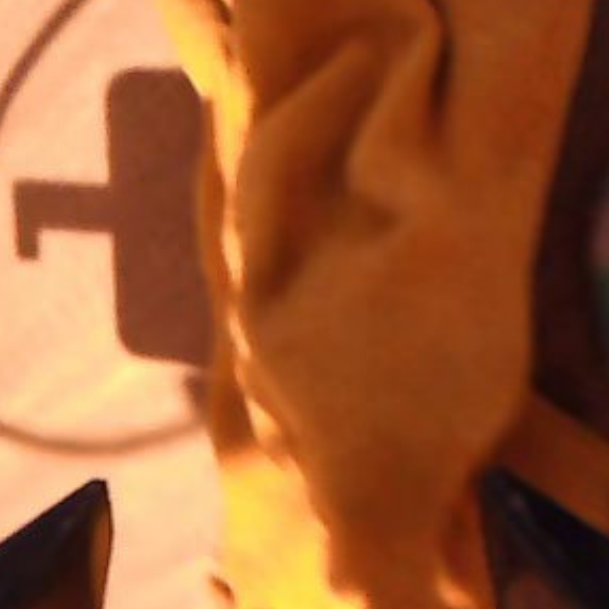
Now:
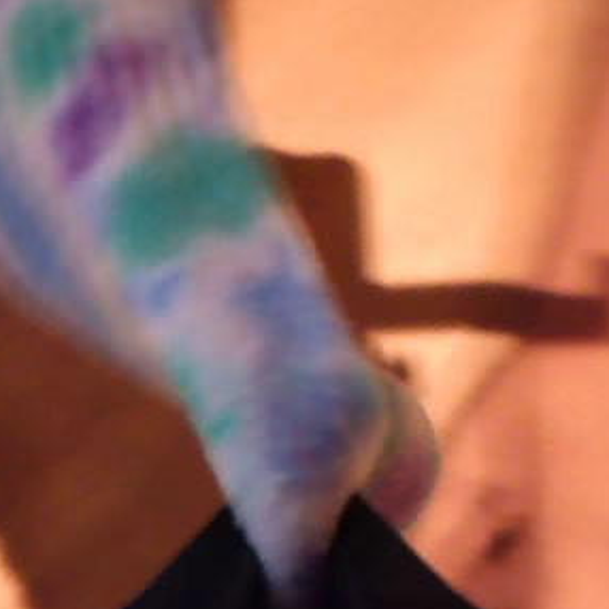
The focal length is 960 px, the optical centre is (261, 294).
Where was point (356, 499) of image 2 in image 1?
on the gripper
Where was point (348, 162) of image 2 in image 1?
out of view
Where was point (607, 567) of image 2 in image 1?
out of view
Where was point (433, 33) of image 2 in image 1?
out of view
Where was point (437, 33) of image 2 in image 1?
out of view
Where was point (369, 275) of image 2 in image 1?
out of view
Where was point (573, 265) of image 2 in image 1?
out of view
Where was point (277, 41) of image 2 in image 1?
out of view
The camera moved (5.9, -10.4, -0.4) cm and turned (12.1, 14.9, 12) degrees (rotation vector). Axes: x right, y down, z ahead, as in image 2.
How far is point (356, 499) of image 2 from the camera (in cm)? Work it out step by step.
Same point in image 1: it moves with the camera, so can't triangulate
Depth by eye ≈ 12.0 cm
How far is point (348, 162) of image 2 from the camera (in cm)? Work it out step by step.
Same point in image 1: out of view, so can't triangulate
Depth by eye ≈ 21.0 cm
